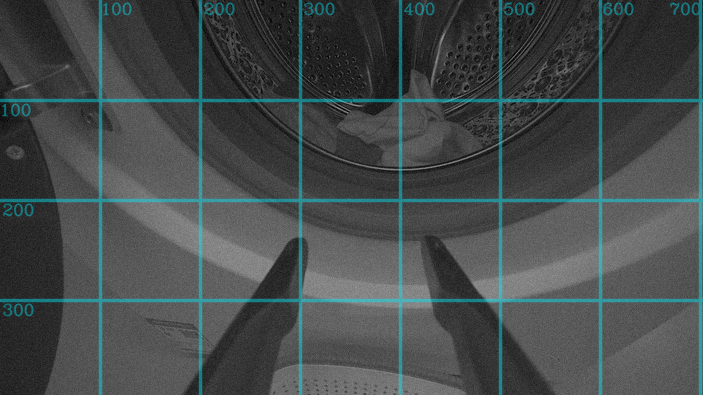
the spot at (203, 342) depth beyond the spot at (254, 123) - 13.4 centimetres
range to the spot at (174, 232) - 24.1 centimetres
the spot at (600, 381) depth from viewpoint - 43.6 centimetres
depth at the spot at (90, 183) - 21.1 centimetres
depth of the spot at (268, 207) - 23.6 centimetres
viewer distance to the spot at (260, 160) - 22.6 centimetres
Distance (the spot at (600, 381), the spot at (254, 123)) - 64.6 centimetres
